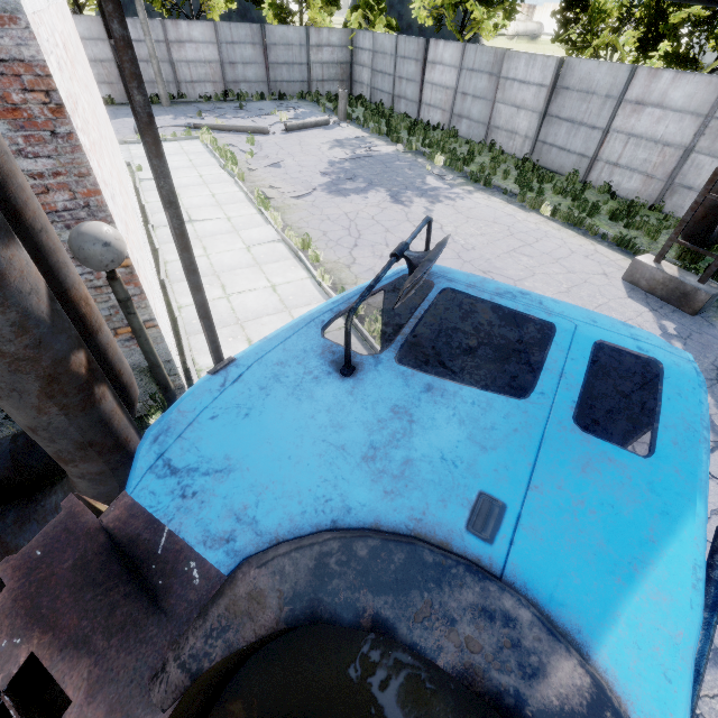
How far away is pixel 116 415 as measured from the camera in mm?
2787

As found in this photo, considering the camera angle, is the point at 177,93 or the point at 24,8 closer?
the point at 24,8

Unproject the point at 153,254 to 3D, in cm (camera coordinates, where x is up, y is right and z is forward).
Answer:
(259, -508, 886)

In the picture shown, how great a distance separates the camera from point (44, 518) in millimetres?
3096

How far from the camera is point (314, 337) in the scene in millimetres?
2072

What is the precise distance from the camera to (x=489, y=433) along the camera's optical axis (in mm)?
1665

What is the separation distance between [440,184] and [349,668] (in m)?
14.8

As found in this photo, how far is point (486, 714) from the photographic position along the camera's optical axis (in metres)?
1.43

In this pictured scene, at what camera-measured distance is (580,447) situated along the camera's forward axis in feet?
5.27

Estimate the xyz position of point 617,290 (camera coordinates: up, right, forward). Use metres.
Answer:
(1.68, 6.29, 8.73)

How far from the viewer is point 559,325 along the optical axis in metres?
2.07

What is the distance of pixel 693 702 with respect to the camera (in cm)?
207

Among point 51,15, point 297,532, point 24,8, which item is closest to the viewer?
point 297,532

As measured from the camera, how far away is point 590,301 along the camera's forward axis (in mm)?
8320

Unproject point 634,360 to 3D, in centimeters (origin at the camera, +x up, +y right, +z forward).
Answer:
(-1, 177, 231)

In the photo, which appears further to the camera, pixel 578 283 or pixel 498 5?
pixel 498 5

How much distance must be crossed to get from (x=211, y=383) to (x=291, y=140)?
1860 centimetres

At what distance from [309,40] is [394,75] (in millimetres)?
6707

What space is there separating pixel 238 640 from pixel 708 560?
10.5ft

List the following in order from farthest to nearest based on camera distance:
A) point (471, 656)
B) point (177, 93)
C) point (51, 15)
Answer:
point (177, 93) > point (51, 15) > point (471, 656)

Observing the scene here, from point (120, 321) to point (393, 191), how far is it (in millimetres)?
10951

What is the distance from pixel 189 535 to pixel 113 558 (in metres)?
0.29

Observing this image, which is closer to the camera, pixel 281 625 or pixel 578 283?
pixel 281 625
